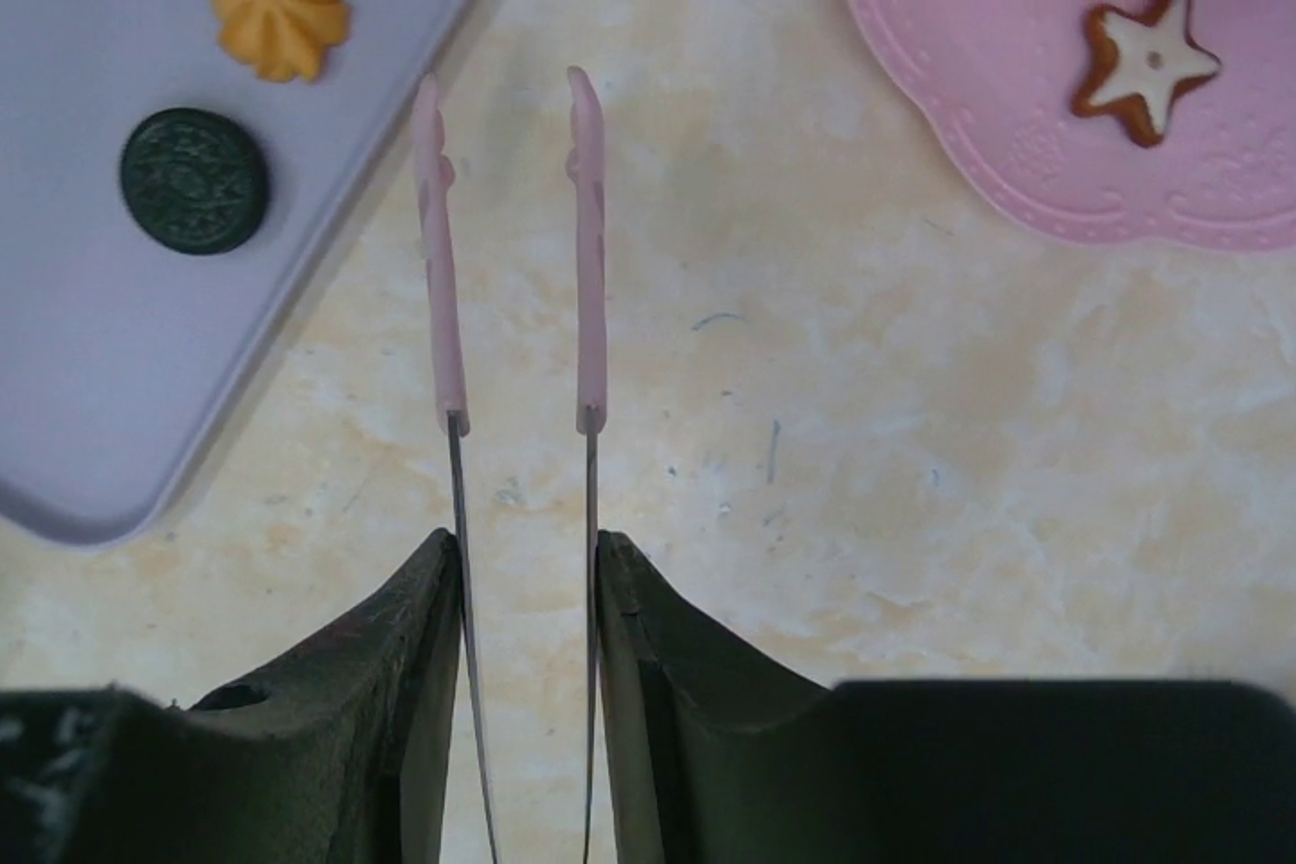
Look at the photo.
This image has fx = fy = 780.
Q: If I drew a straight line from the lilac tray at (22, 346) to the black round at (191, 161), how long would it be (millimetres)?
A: 93 millimetres.
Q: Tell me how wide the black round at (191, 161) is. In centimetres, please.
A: 5 centimetres.
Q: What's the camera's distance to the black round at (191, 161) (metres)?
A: 0.25 metres.
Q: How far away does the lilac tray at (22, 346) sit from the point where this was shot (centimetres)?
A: 27 centimetres.
